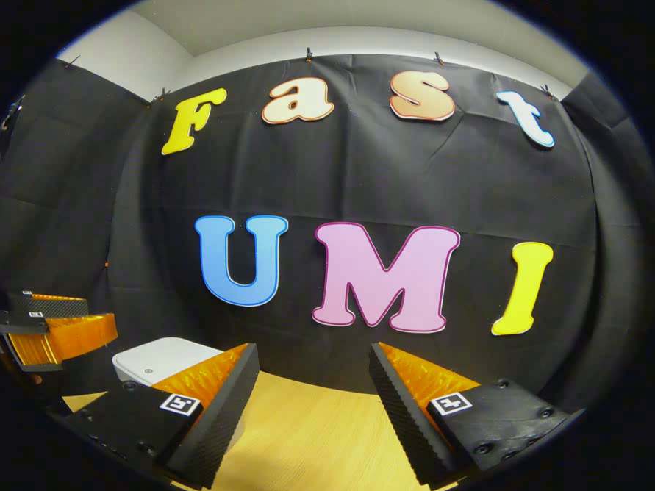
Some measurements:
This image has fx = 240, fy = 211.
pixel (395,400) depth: 8.1 centimetres
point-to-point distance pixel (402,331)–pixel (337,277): 24.4 centimetres
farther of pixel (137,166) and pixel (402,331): pixel (137,166)
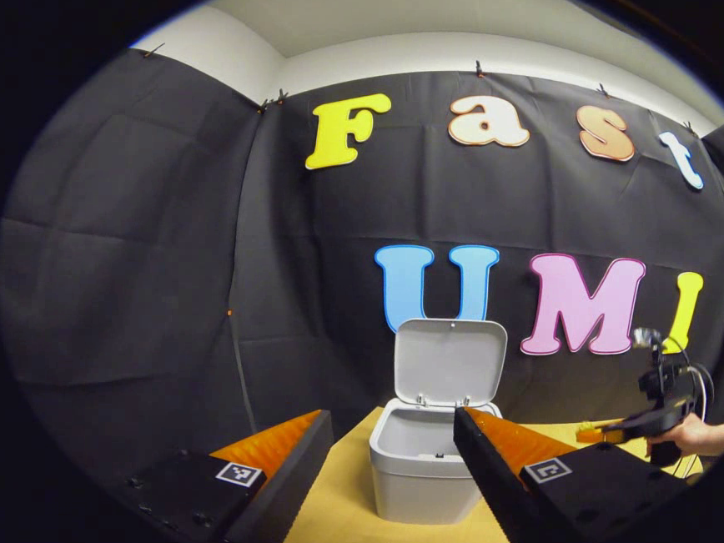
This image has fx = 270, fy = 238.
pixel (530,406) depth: 60.1 centimetres
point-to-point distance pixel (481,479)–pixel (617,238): 77.8 centimetres
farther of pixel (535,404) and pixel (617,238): pixel (535,404)
